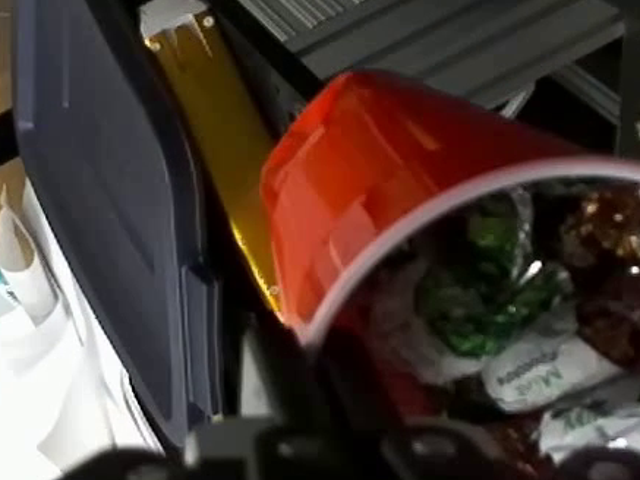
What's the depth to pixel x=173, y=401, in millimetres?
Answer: Approximately 636 millimetres
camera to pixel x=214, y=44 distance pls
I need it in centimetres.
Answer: Approximately 56.7 centimetres
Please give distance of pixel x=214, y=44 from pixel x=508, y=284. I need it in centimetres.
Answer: Approximately 40.5 centimetres
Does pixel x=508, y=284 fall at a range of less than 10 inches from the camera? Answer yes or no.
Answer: Yes
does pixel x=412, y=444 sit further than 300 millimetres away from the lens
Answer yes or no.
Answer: No
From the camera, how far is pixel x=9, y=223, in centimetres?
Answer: Approximately 95.2 centimetres
